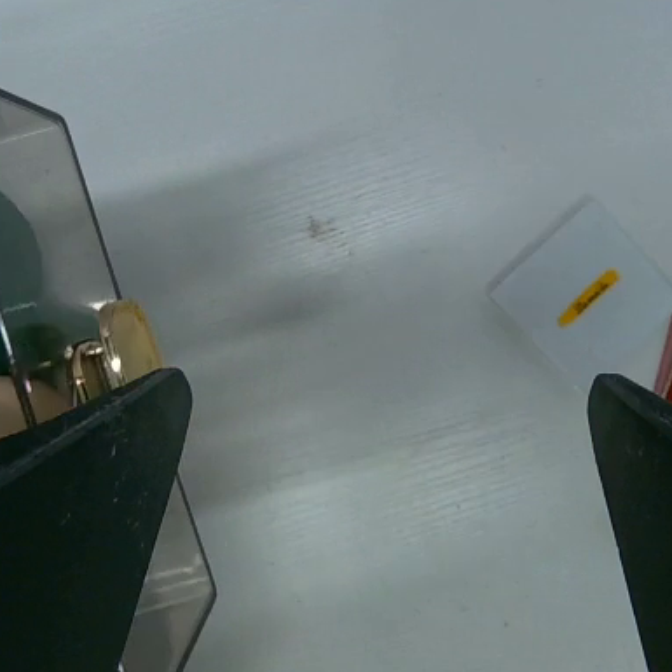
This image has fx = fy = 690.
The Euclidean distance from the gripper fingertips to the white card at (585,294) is 23.8 centimeters.
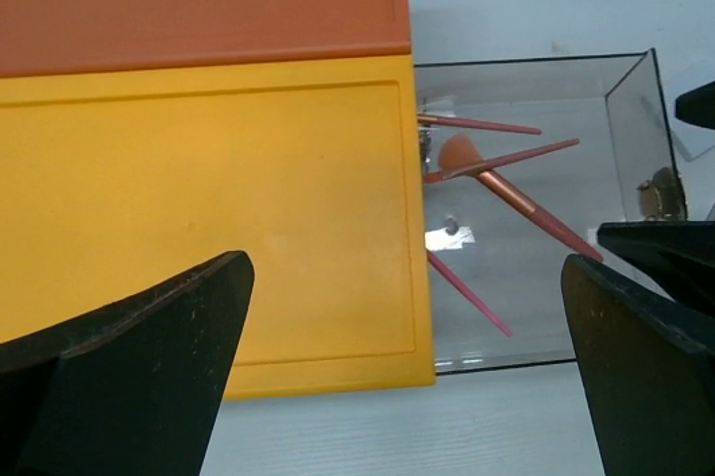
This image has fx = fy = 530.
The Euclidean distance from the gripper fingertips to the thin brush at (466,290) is 33.2 centimeters.
